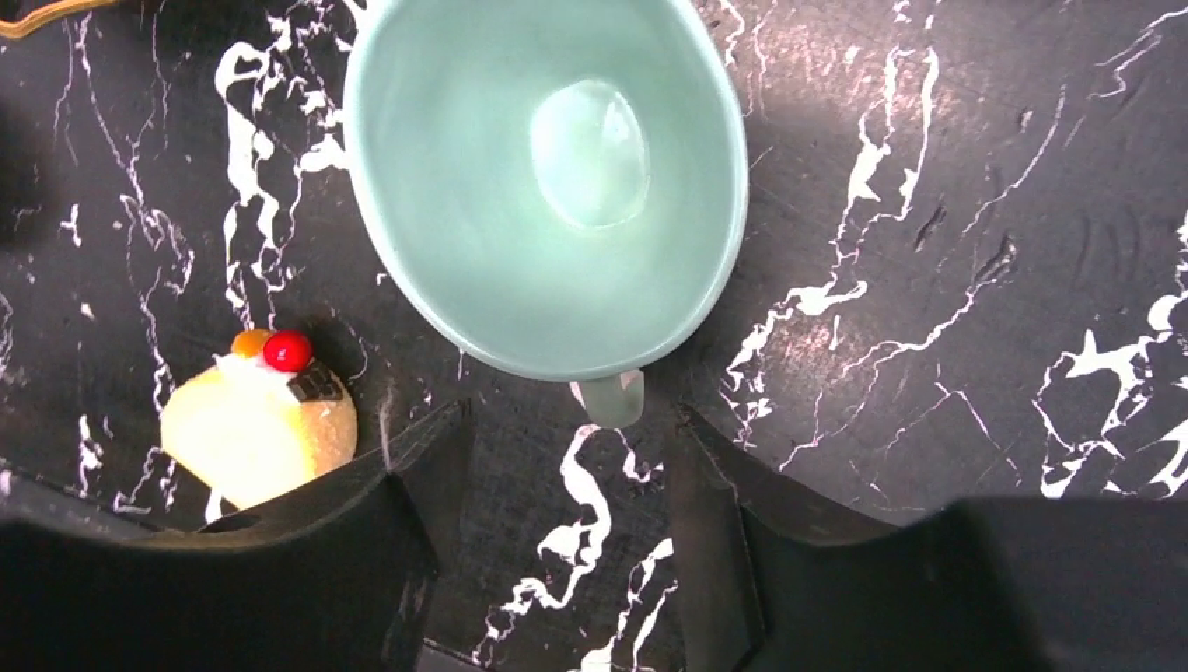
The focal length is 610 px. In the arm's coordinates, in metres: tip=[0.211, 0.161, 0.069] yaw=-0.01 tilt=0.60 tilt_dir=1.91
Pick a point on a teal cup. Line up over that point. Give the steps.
Teal cup: at (547, 143)
Going straight down, the gripper lands at: (608, 343)
Error right in the image ≈ -0.015 m
Error up in the image ≈ 0.063 m
Image right, in the arm's axes = (cos(yaw), sin(yaw)) = (cos(-0.01), sin(-0.01)) = (1.000, -0.010)
Image up, in the arm's axes = (-sin(yaw), cos(yaw)) = (0.010, 1.000)
Move = error right × image right + error up × image up = -0.015 × (1.000, -0.010) + 0.063 × (0.010, 1.000) = (-0.014, 0.063) m
New position = tip + move = (0.211, 0.161) + (-0.014, 0.063) = (0.197, 0.224) m
Length of the move = √((-0.014)² + 0.063²) = 0.065 m
Lined up to begin with (within 0.02 m)? 0.065 ≥ 0.02, so no
